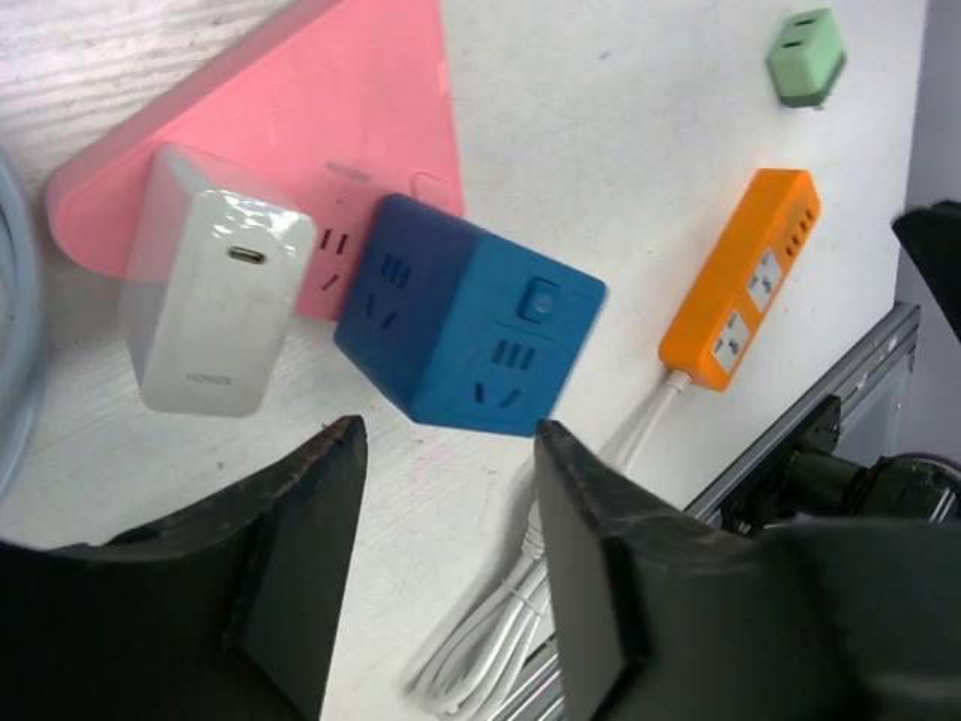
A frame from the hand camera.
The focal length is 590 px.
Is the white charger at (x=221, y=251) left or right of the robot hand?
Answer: Left.
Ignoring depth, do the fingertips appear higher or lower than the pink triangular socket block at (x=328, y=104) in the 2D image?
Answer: Lower.
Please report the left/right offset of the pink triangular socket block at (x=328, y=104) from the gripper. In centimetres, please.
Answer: Left: 3.9 cm.
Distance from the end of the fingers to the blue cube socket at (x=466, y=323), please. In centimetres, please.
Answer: 3.4 cm.
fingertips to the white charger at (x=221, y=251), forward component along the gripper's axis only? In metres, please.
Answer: 0.020 m.
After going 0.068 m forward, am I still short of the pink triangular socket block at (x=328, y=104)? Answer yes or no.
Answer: Yes.
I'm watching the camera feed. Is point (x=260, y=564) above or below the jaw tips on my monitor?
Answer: Below.
